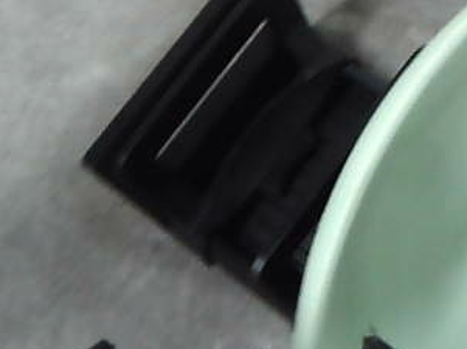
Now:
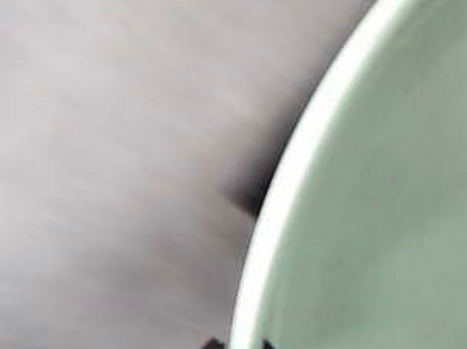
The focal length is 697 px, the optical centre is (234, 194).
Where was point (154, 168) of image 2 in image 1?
[24, 159]
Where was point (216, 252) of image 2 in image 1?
[94, 247]
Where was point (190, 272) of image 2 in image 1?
[64, 271]
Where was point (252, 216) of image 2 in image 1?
[133, 206]
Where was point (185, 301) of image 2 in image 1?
[59, 304]
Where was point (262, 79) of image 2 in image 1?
[144, 60]
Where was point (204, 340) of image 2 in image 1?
[80, 346]
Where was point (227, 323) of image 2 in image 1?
[106, 324]
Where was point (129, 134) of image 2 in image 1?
out of view
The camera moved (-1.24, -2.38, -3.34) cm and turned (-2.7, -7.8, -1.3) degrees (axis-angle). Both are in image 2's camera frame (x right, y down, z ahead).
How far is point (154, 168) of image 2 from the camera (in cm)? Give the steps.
In image 1: (24, 159)
Lens distortion: small
Without the rotation = (24, 159) rotated by (2.7, 7.8, 1.3) degrees = (125, 124)
Parallax in y = 124 - 168 = -44 px
Pixels from centre = 124 - 194 = -70 px
Depth = (focal length × move down - pixels from centre × move ahead) / parallax = (697 × (-2.38) - (-70) × (-3.34)) / (-44) = (-1658.86 - 233.8) / (-44) = -1892.66 / (-44) = 43.0 cm
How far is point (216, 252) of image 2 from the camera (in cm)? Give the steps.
In image 1: (94, 247)
Lens distortion: small
Without the rotation = (94, 247) rotated by (2.7, 7.8, 1.3) degrees = (190, 211)
Parallax in y = 211 - 252 = -41 px
Pixels from centre = 211 - 194 = 17 px
Depth = (focal length × move down - pixels from centre × move ahead) / parallax = (697 × (-2.38) - 17 × (-3.34)) / (-41) = (-1658.86 - (-56.78)) / (-41) = -1602.08 / (-41) = 39.1 cm
